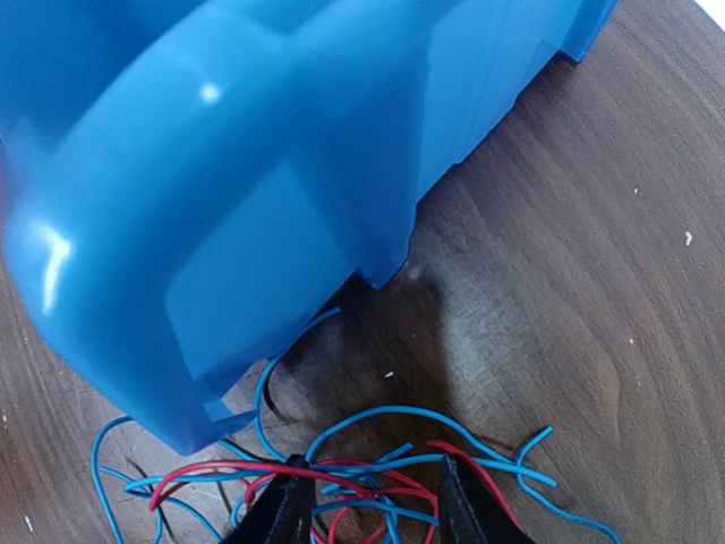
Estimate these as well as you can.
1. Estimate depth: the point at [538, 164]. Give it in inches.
approx. 5.3 inches
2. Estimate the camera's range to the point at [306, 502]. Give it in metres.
approx. 0.094 metres
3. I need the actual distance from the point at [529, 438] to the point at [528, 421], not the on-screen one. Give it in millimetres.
approx. 6 millimetres
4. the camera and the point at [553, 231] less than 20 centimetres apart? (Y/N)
Y
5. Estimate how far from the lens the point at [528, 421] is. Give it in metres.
approx. 0.117 metres
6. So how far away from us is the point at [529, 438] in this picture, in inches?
approx. 4.6 inches
